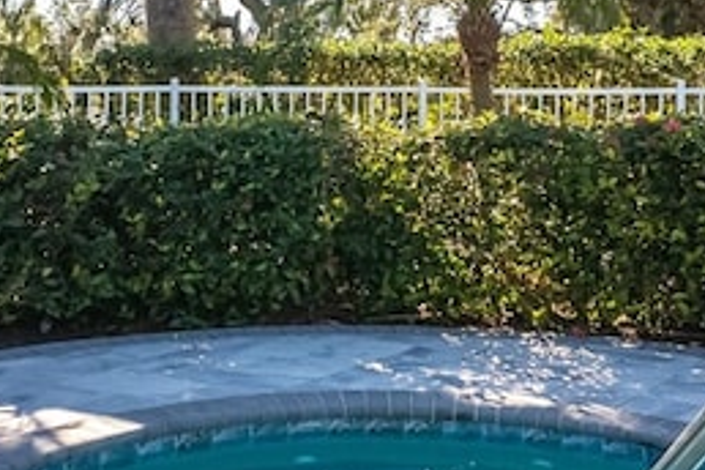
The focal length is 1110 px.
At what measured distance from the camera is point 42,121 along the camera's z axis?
601 centimetres

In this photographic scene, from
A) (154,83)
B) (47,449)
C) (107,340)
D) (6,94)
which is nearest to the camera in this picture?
(47,449)

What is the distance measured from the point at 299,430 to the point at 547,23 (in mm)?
11570

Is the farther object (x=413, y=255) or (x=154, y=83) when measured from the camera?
(x=154, y=83)

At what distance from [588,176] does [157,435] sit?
2864 millimetres

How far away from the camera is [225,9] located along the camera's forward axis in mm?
21830

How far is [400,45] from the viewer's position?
1197 cm

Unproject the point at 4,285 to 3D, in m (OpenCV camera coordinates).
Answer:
(-1.85, 0.26, 5.92)

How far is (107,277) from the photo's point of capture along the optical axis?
19.8 feet

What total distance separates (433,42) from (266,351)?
7256mm

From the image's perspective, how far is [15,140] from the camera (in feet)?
19.4

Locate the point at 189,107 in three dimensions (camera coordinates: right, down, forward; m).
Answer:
(-1.37, -1.07, 9.27)

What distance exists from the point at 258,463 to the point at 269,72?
622cm

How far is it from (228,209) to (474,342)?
152cm

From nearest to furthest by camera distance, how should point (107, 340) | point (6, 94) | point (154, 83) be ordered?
point (107, 340) → point (6, 94) → point (154, 83)

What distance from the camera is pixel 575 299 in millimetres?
6300

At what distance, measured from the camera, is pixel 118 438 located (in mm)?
4307

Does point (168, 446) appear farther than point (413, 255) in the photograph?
No

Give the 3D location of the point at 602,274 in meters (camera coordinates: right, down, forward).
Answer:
(1.37, 0.21, 6.18)

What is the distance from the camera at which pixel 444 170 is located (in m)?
6.41

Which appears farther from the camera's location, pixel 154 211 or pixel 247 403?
pixel 154 211

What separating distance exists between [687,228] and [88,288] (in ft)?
10.4

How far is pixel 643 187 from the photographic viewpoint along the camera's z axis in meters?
5.96
